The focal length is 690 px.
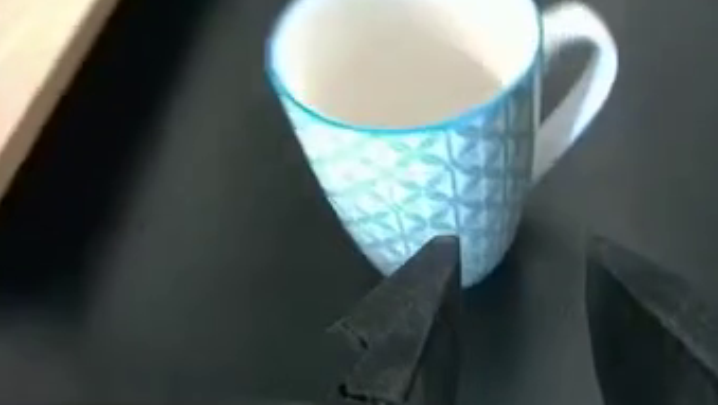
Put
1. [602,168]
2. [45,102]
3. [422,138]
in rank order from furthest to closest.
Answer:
[45,102], [602,168], [422,138]

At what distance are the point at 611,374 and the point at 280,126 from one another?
10.45 inches

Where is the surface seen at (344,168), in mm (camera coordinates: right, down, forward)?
(-4, -10, 203)

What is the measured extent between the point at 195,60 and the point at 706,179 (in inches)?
10.48

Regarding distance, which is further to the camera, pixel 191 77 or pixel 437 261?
pixel 191 77

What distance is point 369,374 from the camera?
66mm

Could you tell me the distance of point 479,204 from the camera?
0.214 m

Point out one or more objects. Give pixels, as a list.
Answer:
- white mug [411, 121]

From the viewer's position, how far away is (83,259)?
1.026 feet

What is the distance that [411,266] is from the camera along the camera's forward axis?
0.307 feet

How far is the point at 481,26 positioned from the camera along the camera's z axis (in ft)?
0.686

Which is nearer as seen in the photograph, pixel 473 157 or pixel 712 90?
pixel 473 157

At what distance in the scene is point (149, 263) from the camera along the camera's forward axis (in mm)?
304

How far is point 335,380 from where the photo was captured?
66mm

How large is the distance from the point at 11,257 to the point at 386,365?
0.966ft

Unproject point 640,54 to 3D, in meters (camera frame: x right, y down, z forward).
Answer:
(0.141, -0.074, 0.322)

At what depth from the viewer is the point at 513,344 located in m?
0.249

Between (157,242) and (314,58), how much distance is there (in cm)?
13.6
